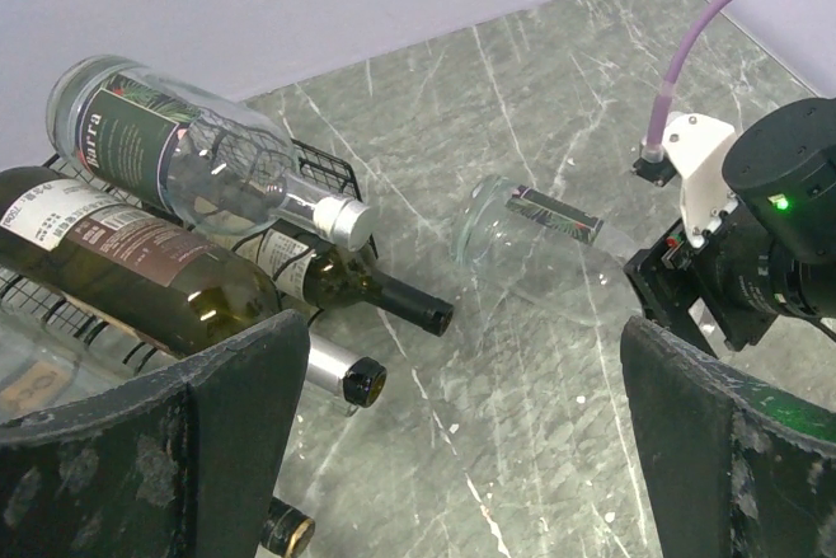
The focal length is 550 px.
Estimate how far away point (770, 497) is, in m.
0.074
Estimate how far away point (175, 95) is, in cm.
37.1
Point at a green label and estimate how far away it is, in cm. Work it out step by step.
Pixel: (136, 120)
Opposite edges: (115, 184), (155, 91)
Apparent span = √((155 - 115)² + (184 - 91)²) = 101 px
True span ≈ 7.0 cm
Depth = focal length × true span / apparent span = 550 × 7.0 / 101 = 38.1 cm
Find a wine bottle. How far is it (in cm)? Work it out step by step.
Pixel: (330, 276)
Opposite edges: (210, 236), (452, 311)
Apparent span = √((452 - 210)² + (311 - 236)²) = 253 px
True span ≈ 19.0 cm
Depth = focal length × true span / apparent span = 550 × 19.0 / 253 = 41.3 cm
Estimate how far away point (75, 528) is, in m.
0.063
